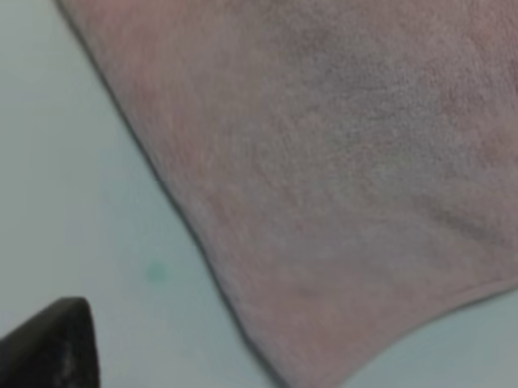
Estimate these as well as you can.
Identify whether the towel at x=356, y=124 is left or right of the gripper in the image. Right
Estimate how far from the lens the towel at x=356, y=124 is. 25.5 cm
